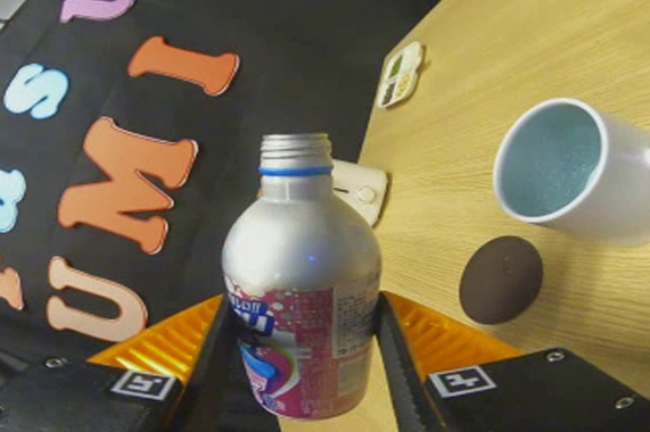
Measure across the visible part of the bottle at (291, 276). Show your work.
Physical size ≈ 5.3 cm
Edges: (224, 276), (379, 276)
Apparent size = 379 - 224 = 155 px
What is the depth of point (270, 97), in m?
0.799
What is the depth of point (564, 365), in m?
0.062
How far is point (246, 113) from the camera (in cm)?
79.2
